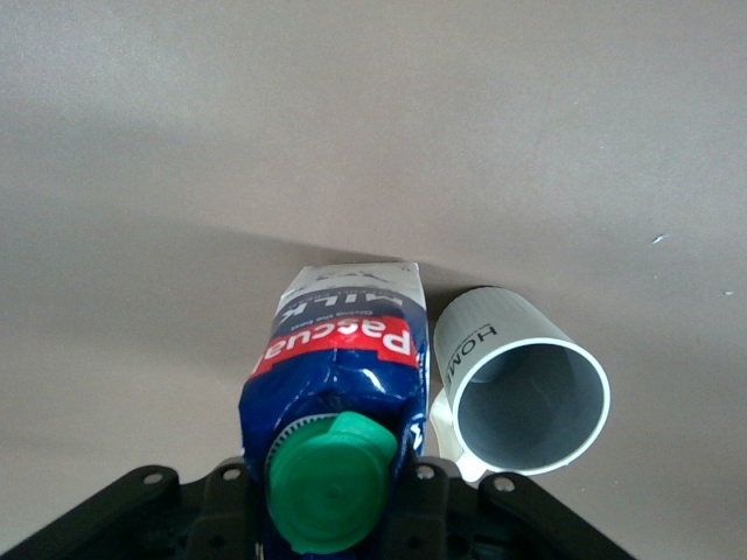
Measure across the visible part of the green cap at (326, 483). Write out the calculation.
Actual size: about 2.9 cm
Edge pixels: (266, 483), (389, 483)
Size in pixels = 389 - 266 = 123 px
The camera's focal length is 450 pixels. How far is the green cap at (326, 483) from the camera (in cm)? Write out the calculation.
Distance = focal length * actual size / size in pixels = 450 * 2.9 / 123 = 10.6 cm
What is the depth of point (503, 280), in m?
0.311
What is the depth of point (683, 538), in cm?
38.1
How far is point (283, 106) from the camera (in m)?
0.276
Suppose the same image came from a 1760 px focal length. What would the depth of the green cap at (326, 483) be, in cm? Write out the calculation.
Distance = focal length * actual size / size in pixels = 1760 * 2.9 / 123 = 41.5 cm
